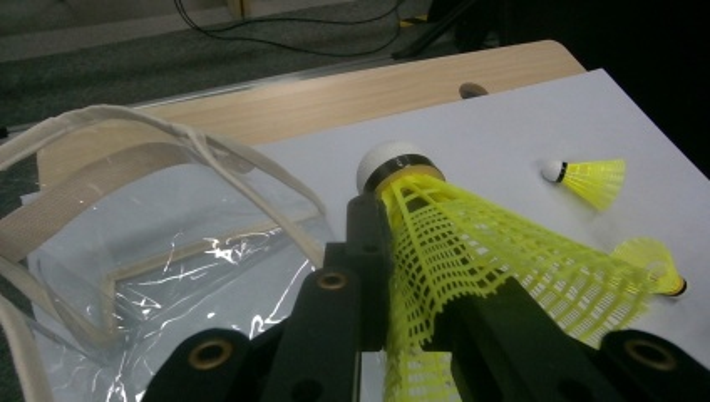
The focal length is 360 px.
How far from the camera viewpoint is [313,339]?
0.191 feet

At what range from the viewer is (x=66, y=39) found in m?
1.29

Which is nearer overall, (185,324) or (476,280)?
(476,280)

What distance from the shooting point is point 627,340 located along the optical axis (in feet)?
0.19

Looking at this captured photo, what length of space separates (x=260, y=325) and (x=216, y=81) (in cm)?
122.6

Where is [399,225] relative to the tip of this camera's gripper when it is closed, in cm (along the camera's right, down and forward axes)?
(0.2, -0.1, -1.8)

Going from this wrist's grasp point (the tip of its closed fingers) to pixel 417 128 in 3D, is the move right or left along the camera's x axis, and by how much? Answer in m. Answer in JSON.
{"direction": "right", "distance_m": 0.070}

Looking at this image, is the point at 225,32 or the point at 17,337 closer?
the point at 17,337

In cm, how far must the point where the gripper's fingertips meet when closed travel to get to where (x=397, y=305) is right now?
3.4

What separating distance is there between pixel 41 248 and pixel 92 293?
0.181 ft

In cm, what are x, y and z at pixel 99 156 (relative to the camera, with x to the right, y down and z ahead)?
(-17.8, -3.1, 25.1)

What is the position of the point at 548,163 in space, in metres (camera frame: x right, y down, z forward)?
(0.243, -0.048, 0.456)

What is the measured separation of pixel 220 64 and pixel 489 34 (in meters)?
1.17

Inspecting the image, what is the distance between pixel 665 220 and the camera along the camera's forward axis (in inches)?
18.45

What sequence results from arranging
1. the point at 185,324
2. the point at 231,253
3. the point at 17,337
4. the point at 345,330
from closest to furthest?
the point at 345,330 < the point at 17,337 < the point at 185,324 < the point at 231,253

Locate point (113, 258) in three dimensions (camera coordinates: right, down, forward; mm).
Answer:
(-215, 51, 320)

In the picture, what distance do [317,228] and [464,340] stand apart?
311mm

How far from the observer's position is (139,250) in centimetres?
32.9

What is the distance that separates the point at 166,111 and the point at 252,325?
0.916ft

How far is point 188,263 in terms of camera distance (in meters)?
0.33

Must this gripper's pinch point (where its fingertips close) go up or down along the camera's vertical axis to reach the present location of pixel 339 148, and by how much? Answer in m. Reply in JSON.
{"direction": "up", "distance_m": 0.070}

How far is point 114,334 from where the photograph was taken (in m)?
0.29

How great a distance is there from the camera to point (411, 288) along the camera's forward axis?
8.1 centimetres

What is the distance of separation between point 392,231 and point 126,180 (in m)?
0.25

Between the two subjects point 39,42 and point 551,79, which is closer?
point 551,79

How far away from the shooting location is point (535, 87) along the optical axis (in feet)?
1.80

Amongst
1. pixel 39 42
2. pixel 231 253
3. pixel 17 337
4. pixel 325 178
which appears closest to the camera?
pixel 17 337
